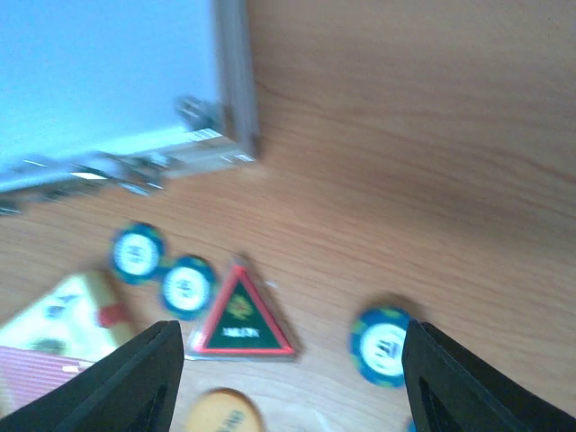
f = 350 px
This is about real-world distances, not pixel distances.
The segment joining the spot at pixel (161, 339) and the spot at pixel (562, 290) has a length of 195 millimetres.
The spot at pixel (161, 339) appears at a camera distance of 81 millimetres.
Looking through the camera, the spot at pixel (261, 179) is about 215 millimetres away.
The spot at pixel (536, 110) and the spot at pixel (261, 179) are 155 millimetres apart.
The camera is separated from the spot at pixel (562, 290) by 178 millimetres.
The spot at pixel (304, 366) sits 204 millimetres from the camera.
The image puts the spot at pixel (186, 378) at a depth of 219 millimetres.
